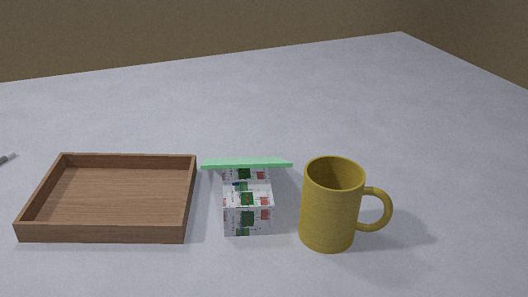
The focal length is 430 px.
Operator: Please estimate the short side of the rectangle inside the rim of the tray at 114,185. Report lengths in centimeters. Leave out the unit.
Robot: 13.7
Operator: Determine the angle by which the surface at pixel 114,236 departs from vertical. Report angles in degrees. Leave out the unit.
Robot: 0
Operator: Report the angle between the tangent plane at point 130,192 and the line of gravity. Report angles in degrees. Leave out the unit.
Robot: 90
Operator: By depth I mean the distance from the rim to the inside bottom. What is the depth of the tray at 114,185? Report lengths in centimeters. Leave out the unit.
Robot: 2.4
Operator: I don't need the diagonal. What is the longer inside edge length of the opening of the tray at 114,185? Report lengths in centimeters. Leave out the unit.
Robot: 18.0
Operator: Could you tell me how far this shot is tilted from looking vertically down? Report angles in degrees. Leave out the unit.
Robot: 57
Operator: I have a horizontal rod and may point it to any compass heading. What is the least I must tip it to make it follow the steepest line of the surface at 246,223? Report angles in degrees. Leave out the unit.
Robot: 90
